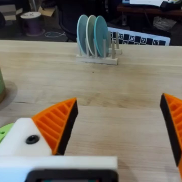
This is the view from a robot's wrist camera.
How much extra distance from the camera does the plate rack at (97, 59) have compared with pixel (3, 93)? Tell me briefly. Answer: Looks like 97 mm.
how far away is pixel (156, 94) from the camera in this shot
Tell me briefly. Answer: I'd say 432 mm.
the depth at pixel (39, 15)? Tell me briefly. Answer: Somewhere near 3213 mm.
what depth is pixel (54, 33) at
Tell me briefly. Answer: Maybe 3318 mm.
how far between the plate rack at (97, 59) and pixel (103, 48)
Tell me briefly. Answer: Estimated: 43 mm.
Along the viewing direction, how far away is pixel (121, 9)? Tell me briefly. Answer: Depth: 1391 mm.
